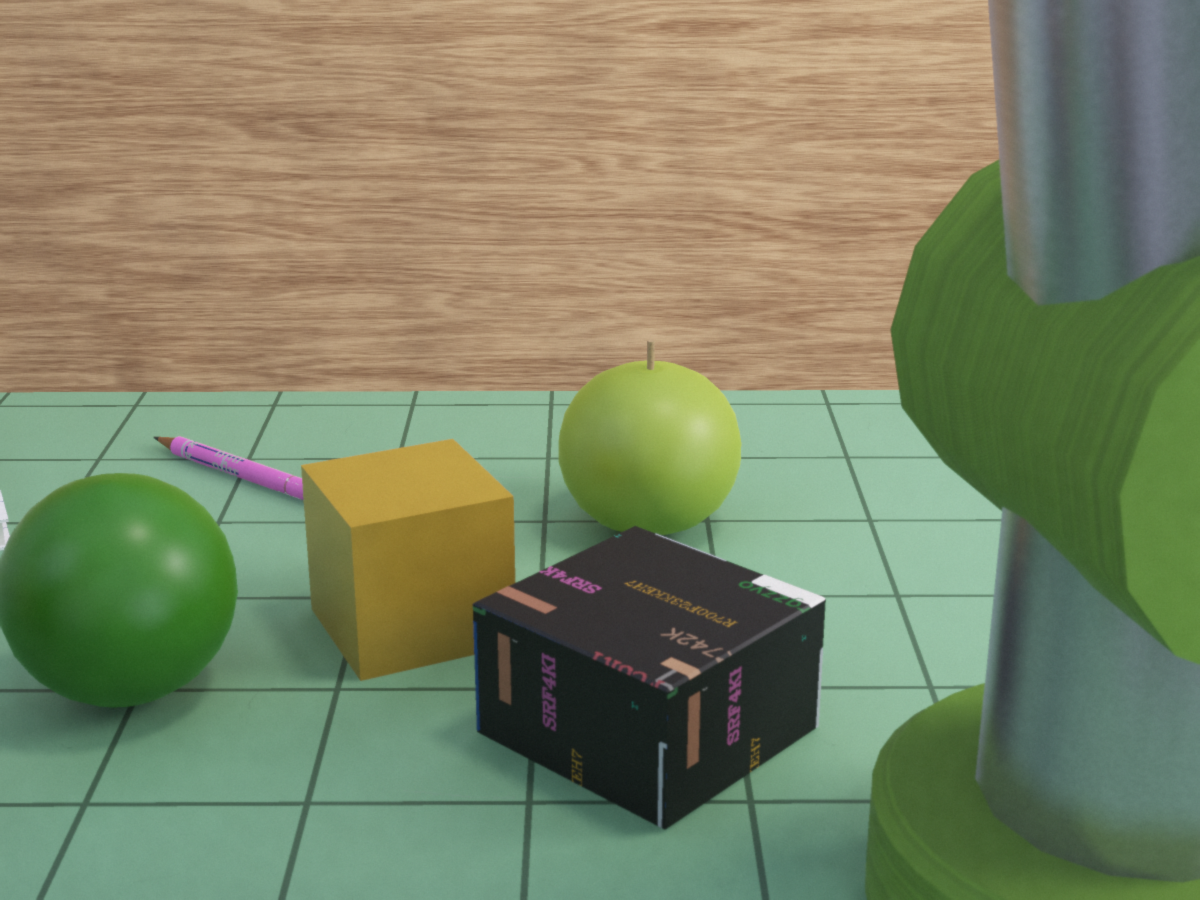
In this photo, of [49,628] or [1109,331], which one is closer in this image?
[1109,331]

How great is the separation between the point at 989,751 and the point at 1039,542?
59mm

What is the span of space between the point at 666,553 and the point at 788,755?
67 millimetres

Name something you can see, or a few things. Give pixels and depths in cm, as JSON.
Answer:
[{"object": "box", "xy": [648, 671], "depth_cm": 42.6}]

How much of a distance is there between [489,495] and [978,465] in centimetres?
18.7

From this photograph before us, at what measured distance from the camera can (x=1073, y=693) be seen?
1.153 feet

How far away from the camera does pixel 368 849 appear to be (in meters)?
0.428

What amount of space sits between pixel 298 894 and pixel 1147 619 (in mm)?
214

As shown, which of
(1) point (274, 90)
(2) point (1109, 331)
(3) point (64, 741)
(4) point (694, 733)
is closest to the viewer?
(2) point (1109, 331)

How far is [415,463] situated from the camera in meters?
0.528

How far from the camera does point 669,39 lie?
969mm

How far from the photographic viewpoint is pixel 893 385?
1051mm

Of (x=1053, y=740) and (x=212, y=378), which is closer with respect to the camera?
(x=1053, y=740)

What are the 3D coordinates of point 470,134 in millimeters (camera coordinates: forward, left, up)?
(989, 75, 184)

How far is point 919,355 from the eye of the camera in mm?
370

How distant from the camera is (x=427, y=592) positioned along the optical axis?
1.652ft

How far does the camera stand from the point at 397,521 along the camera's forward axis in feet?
1.610

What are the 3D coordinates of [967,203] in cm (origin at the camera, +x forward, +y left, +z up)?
(36.9, -8.0, 5.4)
